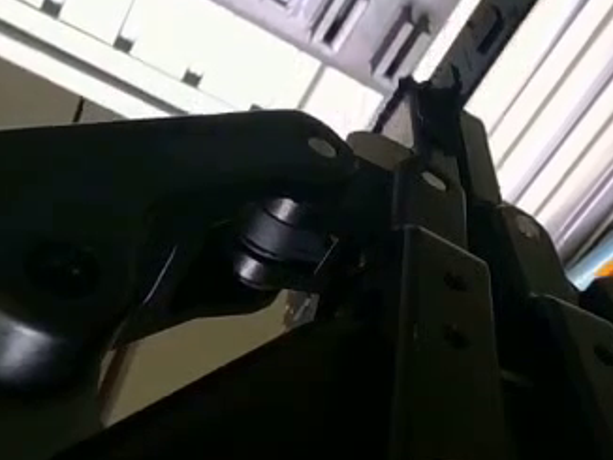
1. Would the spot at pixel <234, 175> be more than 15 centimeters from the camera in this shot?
nope
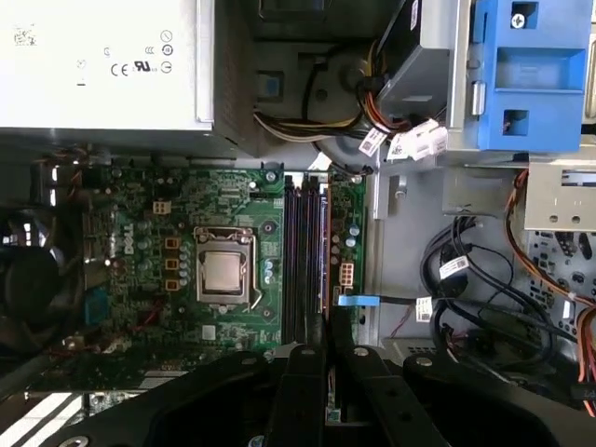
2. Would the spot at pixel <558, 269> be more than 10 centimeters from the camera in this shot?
yep
